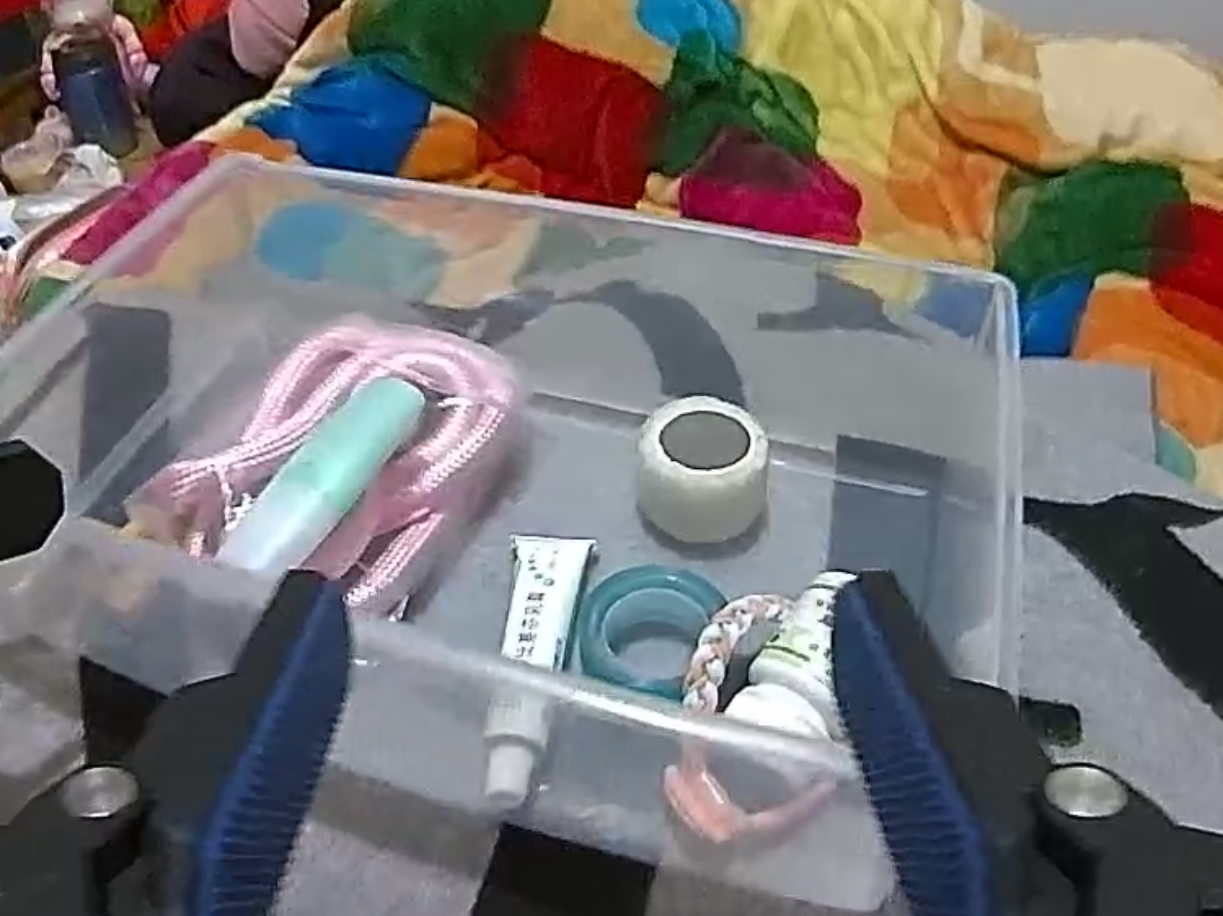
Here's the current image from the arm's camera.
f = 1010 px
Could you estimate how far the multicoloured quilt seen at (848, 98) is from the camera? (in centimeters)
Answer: 79.5 centimeters
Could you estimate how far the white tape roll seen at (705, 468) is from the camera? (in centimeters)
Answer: 28.0 centimeters
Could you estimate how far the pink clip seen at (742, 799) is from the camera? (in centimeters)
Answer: 17.5 centimeters
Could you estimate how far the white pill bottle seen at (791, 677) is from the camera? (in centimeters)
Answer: 21.6 centimeters
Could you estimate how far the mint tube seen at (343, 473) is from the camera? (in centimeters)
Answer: 24.8 centimeters
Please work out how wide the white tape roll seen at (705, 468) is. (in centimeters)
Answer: 3.6 centimeters
